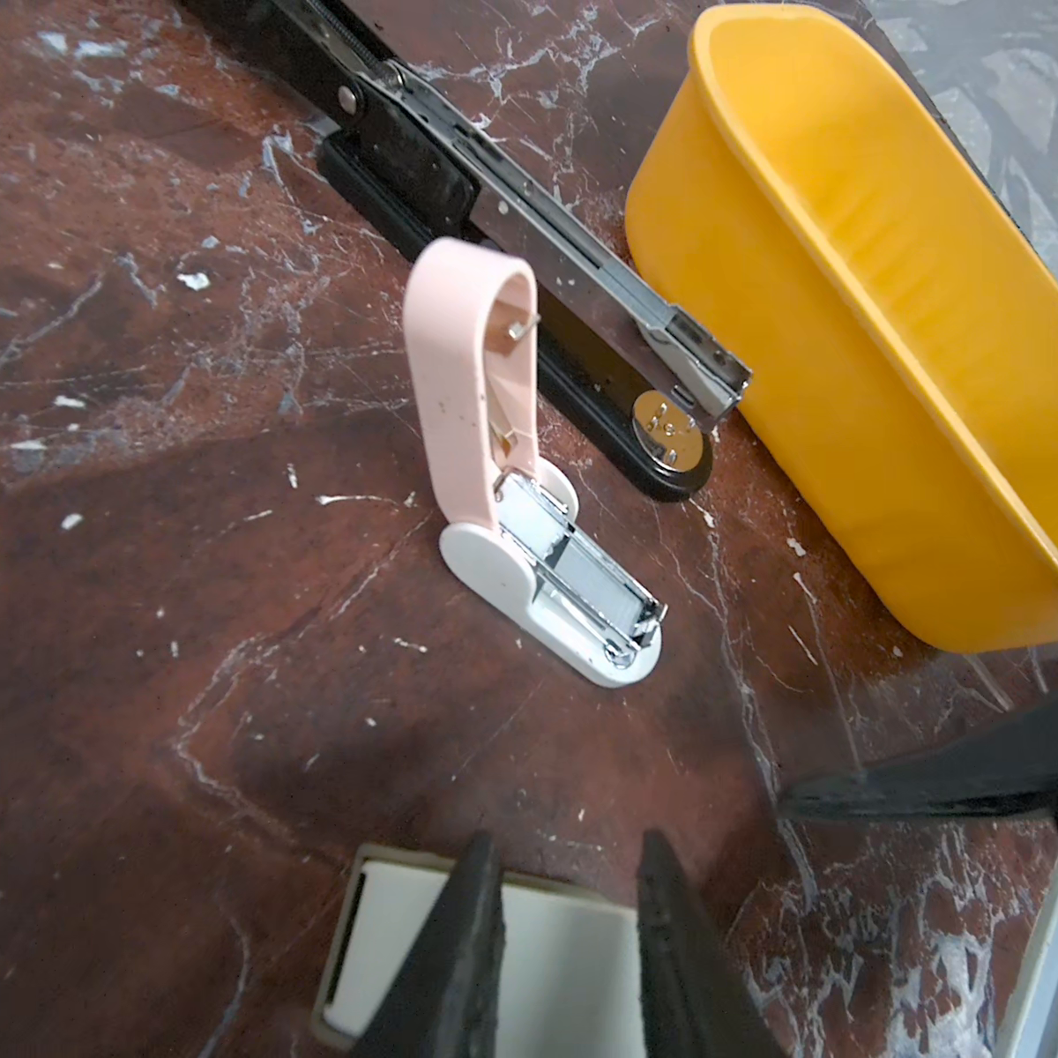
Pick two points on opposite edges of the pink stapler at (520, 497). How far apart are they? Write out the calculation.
Actual size ≈ 10.4 cm
Endpoints: (423, 252), (593, 680)
Apparent size = √((593 − 423)² + (680 − 252)²) = 461 px
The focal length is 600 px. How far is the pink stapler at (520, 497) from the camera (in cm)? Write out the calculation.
Depth = focal length × actual size ÷ apparent size = 600 × 10.4 ÷ 461 = 13.5 cm
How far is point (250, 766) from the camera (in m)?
0.120
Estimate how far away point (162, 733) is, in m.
0.115
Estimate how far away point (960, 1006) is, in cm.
18.1
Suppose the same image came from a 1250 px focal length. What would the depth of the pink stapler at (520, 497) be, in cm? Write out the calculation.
Depth = focal length × actual size ÷ apparent size = 1250 × 10.4 ÷ 461 = 28.2 cm
